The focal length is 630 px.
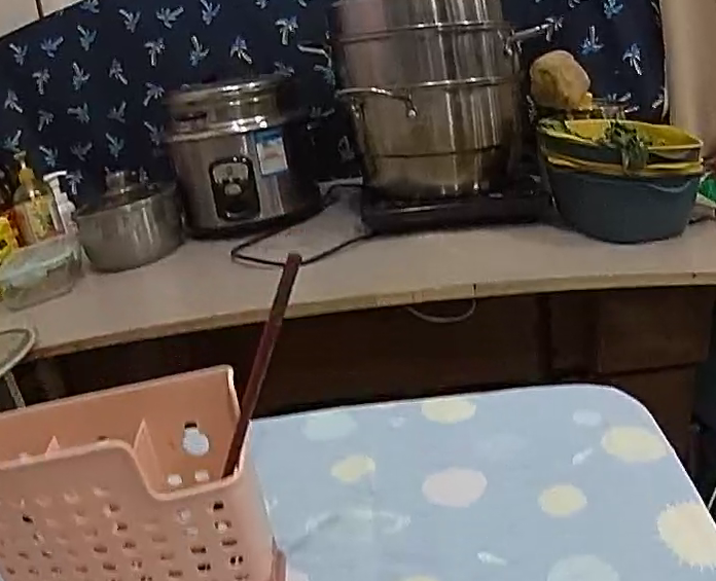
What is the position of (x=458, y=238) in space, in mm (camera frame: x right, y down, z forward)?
(141, -78, 902)

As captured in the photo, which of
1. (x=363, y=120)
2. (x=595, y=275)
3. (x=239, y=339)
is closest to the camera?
(x=595, y=275)

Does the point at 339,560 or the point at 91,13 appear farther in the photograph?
the point at 91,13

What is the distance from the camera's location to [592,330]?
0.878 meters

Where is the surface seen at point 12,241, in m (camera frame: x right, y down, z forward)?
(-0.637, -0.124, 1.080)

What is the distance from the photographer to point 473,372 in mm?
893

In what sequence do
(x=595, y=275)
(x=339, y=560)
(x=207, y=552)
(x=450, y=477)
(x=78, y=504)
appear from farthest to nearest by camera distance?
(x=595, y=275) → (x=450, y=477) → (x=339, y=560) → (x=207, y=552) → (x=78, y=504)

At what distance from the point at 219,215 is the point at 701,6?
950mm

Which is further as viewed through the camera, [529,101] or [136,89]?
[136,89]

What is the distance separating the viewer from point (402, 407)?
560 mm

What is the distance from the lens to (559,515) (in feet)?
1.314

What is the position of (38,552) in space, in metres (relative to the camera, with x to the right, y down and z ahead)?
(-0.193, 0.149, 0.324)

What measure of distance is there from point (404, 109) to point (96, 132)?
2.444 feet

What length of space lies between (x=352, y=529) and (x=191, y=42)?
3.507 feet

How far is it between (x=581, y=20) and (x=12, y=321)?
112.8 cm

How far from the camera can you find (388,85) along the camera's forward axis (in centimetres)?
87.7

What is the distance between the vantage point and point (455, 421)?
0.527 meters

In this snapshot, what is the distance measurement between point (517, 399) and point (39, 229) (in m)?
0.969

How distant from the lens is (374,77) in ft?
2.903

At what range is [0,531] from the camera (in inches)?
12.56

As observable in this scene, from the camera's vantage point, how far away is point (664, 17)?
1.018 metres

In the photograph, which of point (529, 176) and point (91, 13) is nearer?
point (529, 176)
